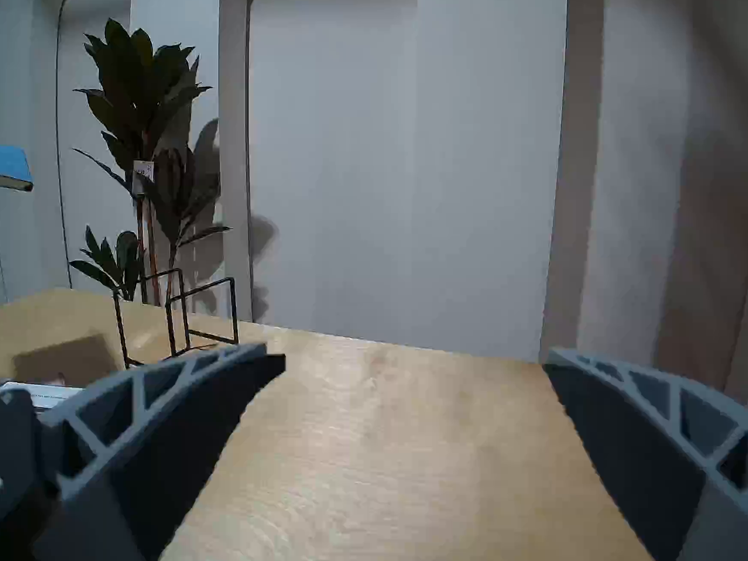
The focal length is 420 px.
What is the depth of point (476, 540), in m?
0.338
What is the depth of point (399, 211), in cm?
169.9
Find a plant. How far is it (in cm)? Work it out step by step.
Location: (116, 270)
Opposite edges: (88, 246), (141, 271)
Size in pixels = sqrt((141 - 88)**2 + (271 - 246)**2) = 59 px
Real size ~ 23.0 cm
Distance = focal length * real size / size in pixels = 420 * 23.0 / 59 = 163.7 cm
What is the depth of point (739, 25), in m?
1.292
